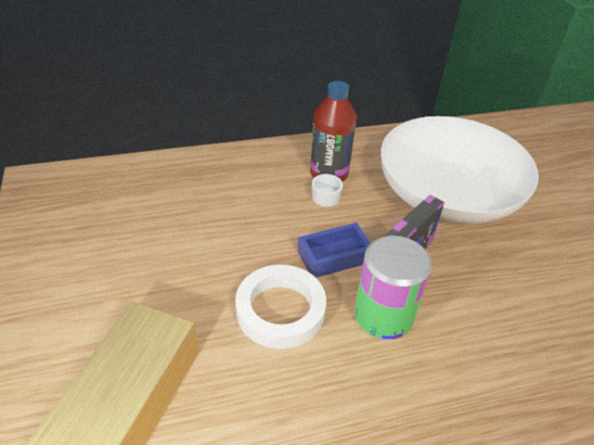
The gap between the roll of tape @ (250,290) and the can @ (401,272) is 1.5 in.
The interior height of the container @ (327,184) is 0.9 in.
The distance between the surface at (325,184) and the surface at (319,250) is 5.5 in.
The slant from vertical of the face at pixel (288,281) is 1 degree.
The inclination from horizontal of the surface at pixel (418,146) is 39 degrees.
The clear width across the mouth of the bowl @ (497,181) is 9.0 in.
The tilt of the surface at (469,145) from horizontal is 44 degrees.
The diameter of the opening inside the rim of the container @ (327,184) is 1.6 in.
